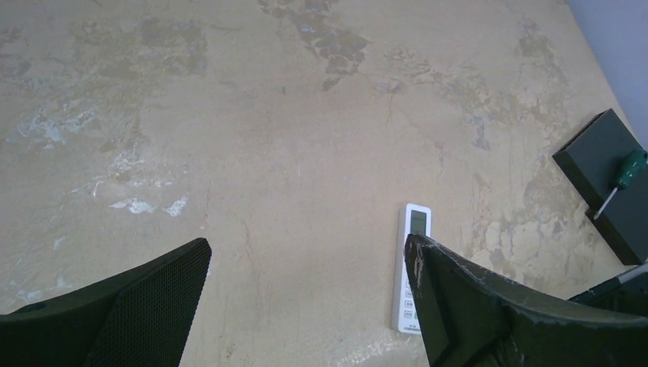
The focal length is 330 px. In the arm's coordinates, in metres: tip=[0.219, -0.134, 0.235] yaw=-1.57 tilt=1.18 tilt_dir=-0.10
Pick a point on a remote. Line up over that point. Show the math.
Remote: pixel (415, 223)
Spot straight below the gripper: (266, 273)
Gap right in the image ≈ 0.173 m
Gap up in the image ≈ 0.061 m
Image right, in the arm's axes = (cos(yaw), sin(yaw)) = (cos(-1.57), sin(-1.57)) = (0.001, -1.000)
Image up, in the arm's axes = (-sin(yaw), cos(yaw)) = (1.000, 0.001)
Move = gap right × image right + gap up × image up = 0.173 × (0.001, -1.000) + 0.061 × (1.000, 0.001) = (0.061, -0.173) m
New position = tip + move = (0.219, -0.134) + (0.061, -0.173) = (0.280, -0.307) m
Length of the move = √(0.061² + (-0.173)²) = 0.183 m
Lined up to begin with (within 0.02 m)? 0.183 ≥ 0.02, so no
